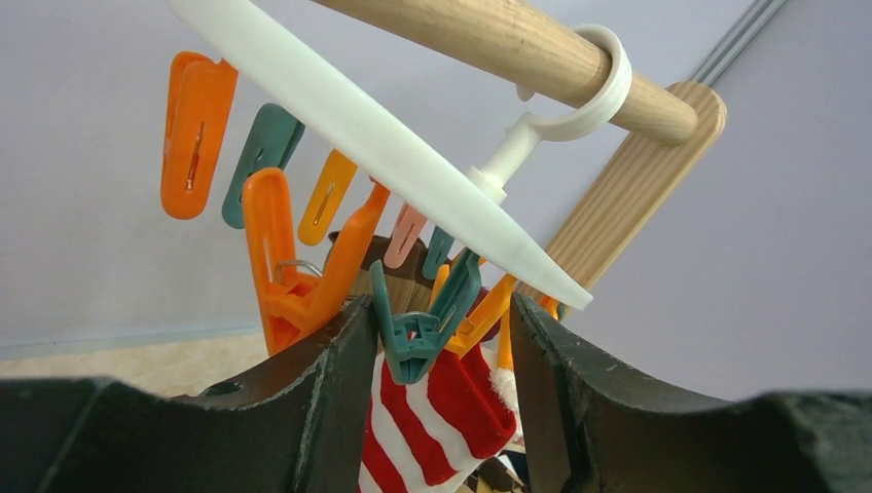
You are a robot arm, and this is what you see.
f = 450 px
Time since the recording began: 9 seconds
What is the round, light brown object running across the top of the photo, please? A wooden rod
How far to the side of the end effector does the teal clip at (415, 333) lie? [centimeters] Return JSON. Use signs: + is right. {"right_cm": -0.9}
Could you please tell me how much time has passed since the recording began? 9 seconds have passed since the recording began.
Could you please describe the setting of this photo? It appears to be an indoor space with a plain, pale wall in the background.
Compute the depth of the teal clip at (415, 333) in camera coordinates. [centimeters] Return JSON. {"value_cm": 14.7}
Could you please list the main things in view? Clips, a white hanger, a wooden rod, striped fabric and gripper fingers
